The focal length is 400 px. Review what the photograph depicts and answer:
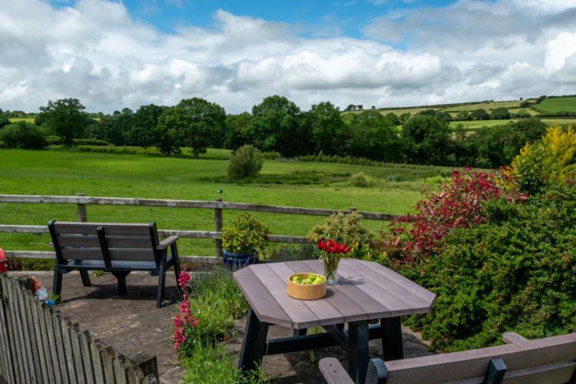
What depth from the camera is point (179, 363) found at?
4043 mm

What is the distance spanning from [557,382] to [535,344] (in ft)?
1.16

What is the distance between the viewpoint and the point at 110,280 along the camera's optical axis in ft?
21.8

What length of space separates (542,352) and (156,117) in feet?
233

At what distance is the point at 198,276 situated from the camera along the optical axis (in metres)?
5.84

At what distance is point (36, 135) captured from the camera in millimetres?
51031

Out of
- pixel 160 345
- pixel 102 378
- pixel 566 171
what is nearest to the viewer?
pixel 102 378

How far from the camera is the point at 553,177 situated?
22.7 ft

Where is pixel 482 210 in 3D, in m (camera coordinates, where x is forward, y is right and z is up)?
(6.02, 2.91, -0.28)

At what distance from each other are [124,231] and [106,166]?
3965 centimetres

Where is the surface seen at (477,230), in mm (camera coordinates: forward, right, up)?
(5027, 2362, -474)

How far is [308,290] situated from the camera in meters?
3.31

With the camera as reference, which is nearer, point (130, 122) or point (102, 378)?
point (102, 378)

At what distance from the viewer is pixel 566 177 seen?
21.6 feet

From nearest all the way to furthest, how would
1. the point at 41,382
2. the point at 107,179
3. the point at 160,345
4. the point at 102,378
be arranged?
the point at 102,378
the point at 41,382
the point at 160,345
the point at 107,179

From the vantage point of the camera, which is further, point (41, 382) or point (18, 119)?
point (18, 119)

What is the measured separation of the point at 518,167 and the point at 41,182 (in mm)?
26330

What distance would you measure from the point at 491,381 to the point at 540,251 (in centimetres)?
304

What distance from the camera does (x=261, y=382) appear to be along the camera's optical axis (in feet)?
12.4

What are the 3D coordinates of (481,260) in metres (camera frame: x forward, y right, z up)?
(4.71, 2.26, -0.80)

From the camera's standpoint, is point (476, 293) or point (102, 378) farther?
point (476, 293)

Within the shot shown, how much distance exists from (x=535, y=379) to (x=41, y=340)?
307 cm

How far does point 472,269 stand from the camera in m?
4.78
